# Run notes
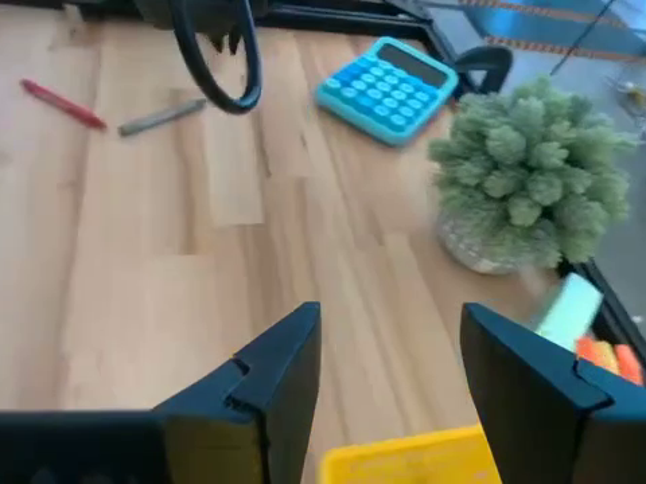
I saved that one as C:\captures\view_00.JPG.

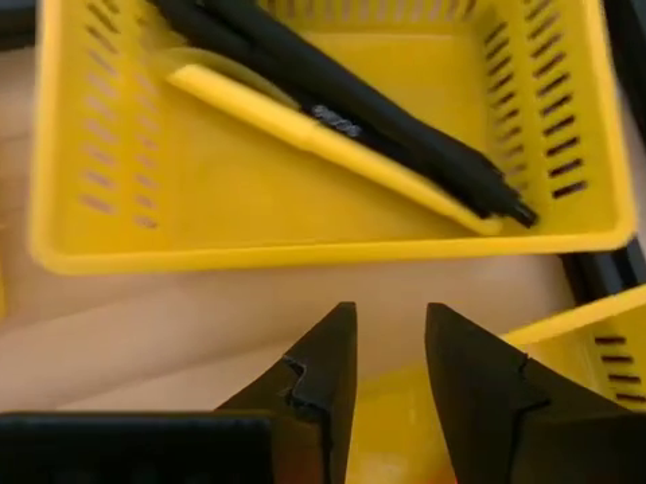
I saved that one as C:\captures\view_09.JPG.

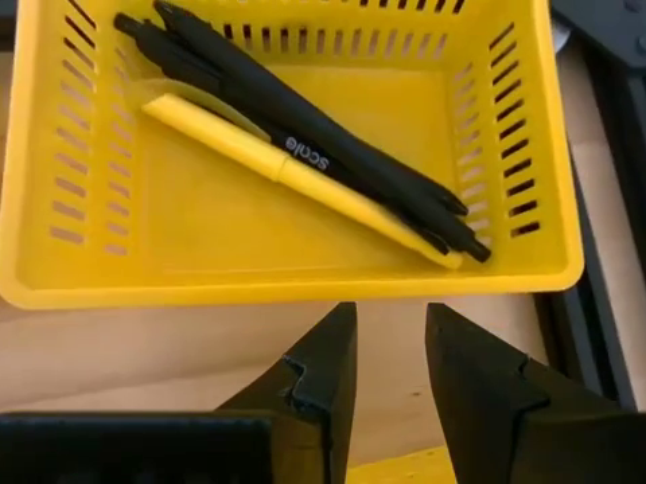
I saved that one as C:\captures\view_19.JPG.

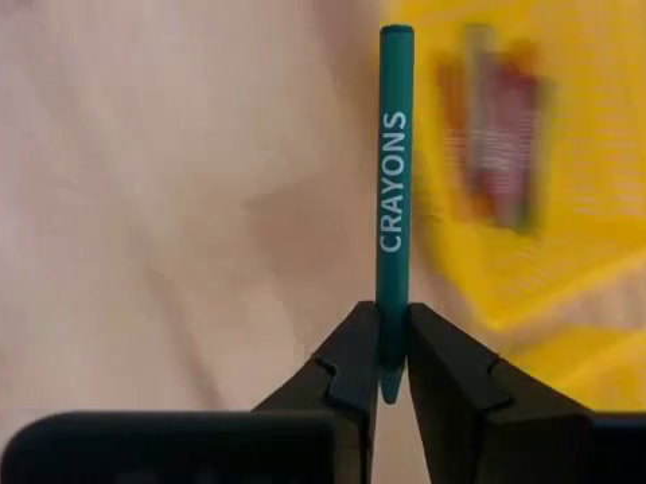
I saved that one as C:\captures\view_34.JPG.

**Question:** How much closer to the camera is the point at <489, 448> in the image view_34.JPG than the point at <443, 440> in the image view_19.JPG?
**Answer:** 10.5 cm

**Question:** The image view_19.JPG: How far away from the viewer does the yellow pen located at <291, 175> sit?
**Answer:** 16.3 cm

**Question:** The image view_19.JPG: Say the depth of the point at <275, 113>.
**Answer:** 16.2 cm

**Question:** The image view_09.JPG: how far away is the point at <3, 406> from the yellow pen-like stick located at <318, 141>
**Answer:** 14.1 cm

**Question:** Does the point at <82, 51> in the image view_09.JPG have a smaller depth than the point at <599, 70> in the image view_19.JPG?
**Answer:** yes

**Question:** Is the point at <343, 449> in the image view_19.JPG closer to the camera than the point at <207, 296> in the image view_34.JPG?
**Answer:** yes

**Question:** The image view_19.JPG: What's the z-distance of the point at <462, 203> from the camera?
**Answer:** 16.6 cm

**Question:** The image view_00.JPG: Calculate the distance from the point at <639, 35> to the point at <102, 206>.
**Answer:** 375.9 cm

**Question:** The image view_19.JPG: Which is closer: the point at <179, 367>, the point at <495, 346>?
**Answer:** the point at <495, 346>

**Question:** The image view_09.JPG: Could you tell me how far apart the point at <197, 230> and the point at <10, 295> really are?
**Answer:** 6.8 cm

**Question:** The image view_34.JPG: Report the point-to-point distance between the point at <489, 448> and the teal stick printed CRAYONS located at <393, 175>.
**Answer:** 5.7 cm

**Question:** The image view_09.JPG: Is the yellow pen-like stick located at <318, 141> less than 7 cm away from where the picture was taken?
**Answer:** no

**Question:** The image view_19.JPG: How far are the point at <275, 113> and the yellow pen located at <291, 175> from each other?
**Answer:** 2.3 cm

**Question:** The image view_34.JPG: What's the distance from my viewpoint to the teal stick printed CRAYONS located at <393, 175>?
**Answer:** 9.6 cm

